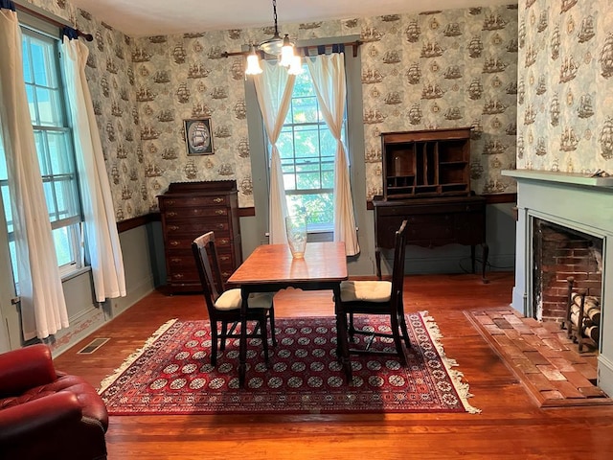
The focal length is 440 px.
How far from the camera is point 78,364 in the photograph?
3176 mm

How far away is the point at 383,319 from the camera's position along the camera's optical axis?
3746 mm

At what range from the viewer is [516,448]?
6.74ft

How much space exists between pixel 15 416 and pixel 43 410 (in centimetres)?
8

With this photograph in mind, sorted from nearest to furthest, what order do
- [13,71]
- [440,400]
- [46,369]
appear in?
[46,369] < [440,400] < [13,71]

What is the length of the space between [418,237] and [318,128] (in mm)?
1642

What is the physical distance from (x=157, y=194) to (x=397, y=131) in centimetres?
283

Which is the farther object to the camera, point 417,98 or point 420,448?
point 417,98

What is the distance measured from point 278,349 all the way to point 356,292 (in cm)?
78

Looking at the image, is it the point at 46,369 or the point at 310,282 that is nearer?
the point at 46,369

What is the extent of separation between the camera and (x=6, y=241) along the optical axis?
2961mm

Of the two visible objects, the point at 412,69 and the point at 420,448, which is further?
the point at 412,69

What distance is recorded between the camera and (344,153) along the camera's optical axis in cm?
484

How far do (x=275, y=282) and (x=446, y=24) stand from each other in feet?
12.1

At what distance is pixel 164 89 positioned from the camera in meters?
5.01

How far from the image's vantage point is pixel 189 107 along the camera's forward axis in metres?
5.01

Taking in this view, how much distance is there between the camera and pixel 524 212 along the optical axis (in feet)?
11.8

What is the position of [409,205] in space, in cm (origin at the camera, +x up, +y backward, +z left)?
(25, -454, -106)

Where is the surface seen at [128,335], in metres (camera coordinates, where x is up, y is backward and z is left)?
(-0.89, -3.70, 1.49)

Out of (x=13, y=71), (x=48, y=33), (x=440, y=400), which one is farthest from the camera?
(x=48, y=33)

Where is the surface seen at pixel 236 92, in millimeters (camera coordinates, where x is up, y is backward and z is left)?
(1542, -4934, 790)

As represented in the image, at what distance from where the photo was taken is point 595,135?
2.56 m

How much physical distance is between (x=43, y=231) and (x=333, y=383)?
226 centimetres
